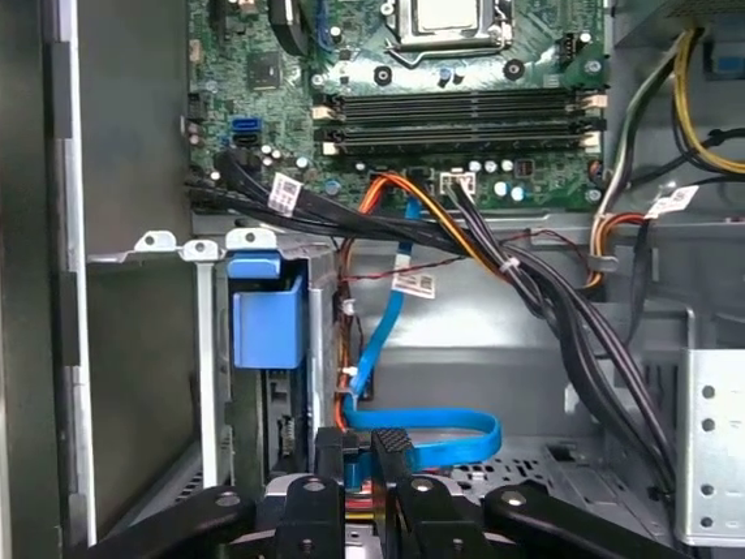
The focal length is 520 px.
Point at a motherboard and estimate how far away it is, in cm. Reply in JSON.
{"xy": [442, 60], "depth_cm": 30.2}
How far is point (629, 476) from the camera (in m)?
0.272
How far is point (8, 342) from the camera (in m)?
0.170
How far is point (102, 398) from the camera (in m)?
0.219
